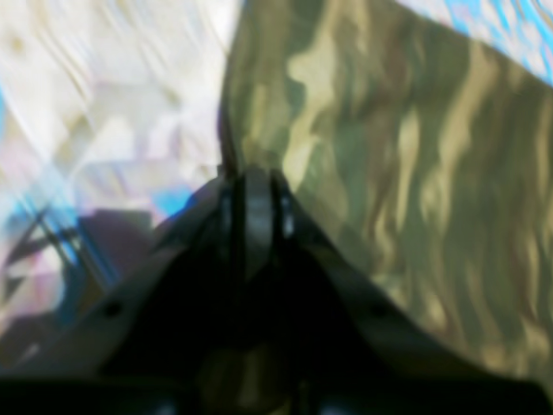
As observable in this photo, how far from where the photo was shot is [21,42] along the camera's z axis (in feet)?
0.296

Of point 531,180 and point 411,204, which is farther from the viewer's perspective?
point 531,180

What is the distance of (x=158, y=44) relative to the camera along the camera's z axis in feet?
0.345

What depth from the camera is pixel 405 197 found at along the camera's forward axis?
137 millimetres

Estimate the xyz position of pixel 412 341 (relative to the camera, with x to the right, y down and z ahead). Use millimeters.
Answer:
(24, 24, 57)

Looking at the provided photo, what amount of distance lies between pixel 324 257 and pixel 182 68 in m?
0.081

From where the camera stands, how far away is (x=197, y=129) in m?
0.109

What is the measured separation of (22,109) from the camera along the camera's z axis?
8.9 centimetres

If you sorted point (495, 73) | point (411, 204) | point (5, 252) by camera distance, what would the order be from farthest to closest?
1. point (495, 73)
2. point (411, 204)
3. point (5, 252)

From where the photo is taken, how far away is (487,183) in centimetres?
15.4

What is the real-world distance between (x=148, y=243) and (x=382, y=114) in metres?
0.105

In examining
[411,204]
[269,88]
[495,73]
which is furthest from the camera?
[495,73]

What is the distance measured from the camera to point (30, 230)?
0.089 meters

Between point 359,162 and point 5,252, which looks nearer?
point 5,252

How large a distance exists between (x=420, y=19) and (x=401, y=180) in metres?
0.077

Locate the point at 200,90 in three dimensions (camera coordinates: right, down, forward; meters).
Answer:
(-0.027, -0.042, 0.110)

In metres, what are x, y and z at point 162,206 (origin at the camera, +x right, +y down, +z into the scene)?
(-0.039, 0.000, 0.103)

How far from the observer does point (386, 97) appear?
13.4 centimetres

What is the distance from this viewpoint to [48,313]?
0.089 m

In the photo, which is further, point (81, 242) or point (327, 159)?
point (327, 159)

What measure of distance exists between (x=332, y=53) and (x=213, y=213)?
80mm

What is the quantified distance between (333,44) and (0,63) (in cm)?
11.4

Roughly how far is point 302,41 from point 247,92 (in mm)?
31
